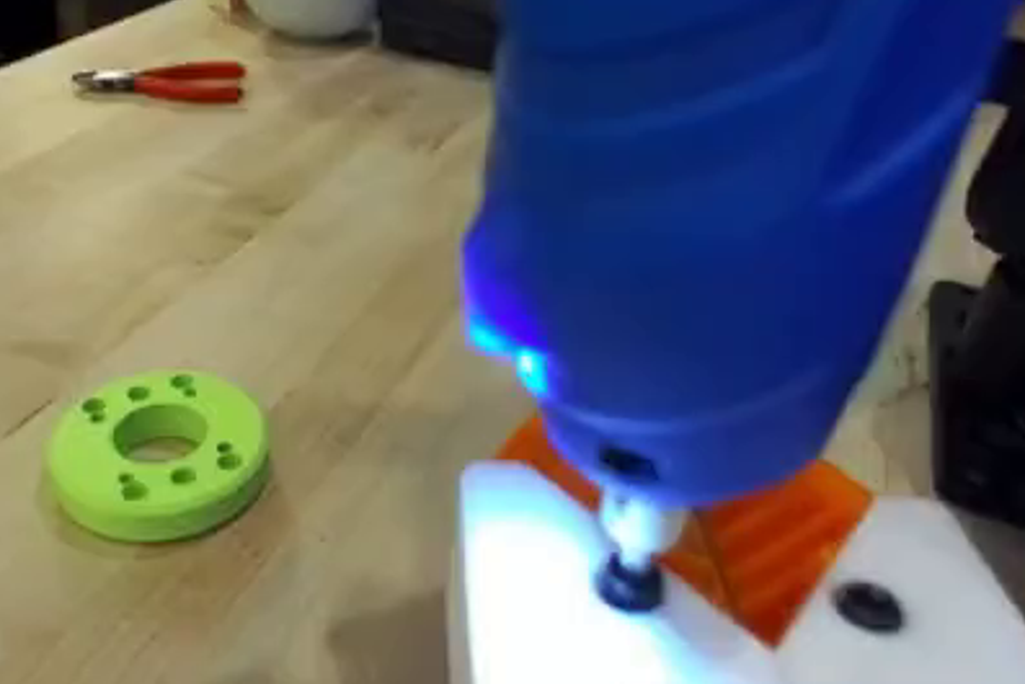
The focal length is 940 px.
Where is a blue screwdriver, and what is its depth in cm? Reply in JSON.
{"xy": [731, 166], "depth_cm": 9.7}
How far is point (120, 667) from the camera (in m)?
0.321
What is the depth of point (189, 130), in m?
0.683
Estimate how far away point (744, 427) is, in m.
0.122
